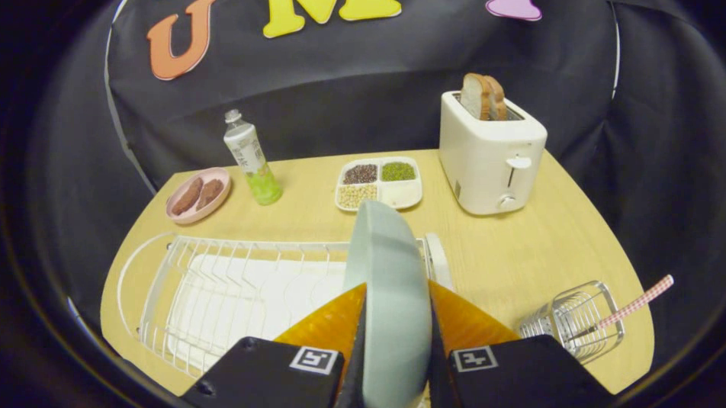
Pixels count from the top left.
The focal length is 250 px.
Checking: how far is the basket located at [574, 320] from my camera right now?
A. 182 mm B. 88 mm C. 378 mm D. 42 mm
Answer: A.
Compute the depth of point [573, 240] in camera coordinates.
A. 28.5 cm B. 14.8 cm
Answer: A.
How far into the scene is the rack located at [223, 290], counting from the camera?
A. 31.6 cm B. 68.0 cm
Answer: A.
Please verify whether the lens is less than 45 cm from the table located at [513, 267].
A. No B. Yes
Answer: B.
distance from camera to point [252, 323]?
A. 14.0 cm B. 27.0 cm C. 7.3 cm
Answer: B.
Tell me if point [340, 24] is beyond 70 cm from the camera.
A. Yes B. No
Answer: B.
